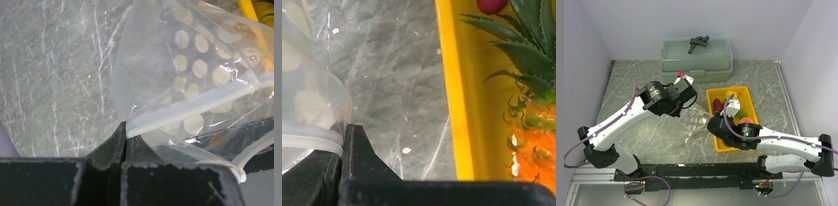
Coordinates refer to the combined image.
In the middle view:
> Camera distance of pixel column 331, row 145? Round it.
0.11 metres.
> What's the z-distance of the yellow tray seen at column 440, row 12 from the camera? Round it.
0.28 metres.
> Pixel column 399, row 20 is how far from the camera? Round it.
0.35 metres.
> From the camera, how far is pixel column 482, row 141? Round it.
0.30 metres.
